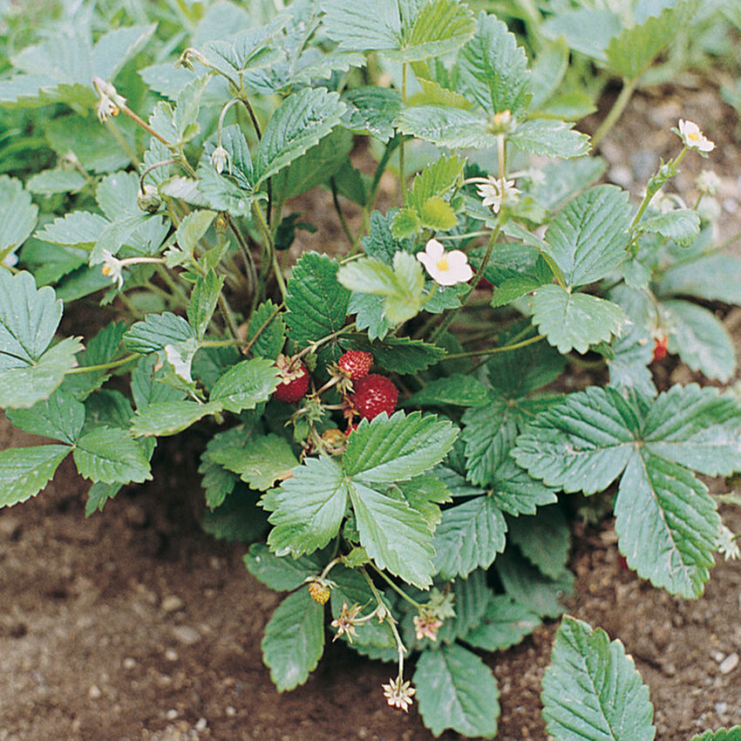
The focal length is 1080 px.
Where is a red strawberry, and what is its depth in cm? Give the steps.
Pixel: (374, 396)
Edges: (350, 404), (397, 389)
Size in the image = sqrt((397 - 350)**2 + (404 - 389)**2) = 49 px
Actual size ~ 1.5 cm
Depth = focal length * actual size / size in the image = 1080 * 1.5 / 49 = 33.1 cm
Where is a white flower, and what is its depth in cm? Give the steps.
Pixel: (445, 264)
Edges: (418, 252), (470, 279)
Size in the image = sqrt((470 - 418)**2 + (279 - 252)**2) = 59 px
Actual size ~ 1.6 cm
Depth = focal length * actual size / size in the image = 1080 * 1.6 / 59 = 29.3 cm
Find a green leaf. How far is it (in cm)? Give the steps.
Pixel: (667, 524)
Edges: (642, 452), (691, 597)
Size in the image = sqrt((691 - 642)**2 + (597 - 452)**2) = 153 px
Actual size ~ 4.5 cm
Depth = focal length * actual size / size in the image = 1080 * 4.5 / 153 = 31.8 cm
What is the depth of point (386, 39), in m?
0.319
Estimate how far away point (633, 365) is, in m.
0.358
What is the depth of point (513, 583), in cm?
36.1
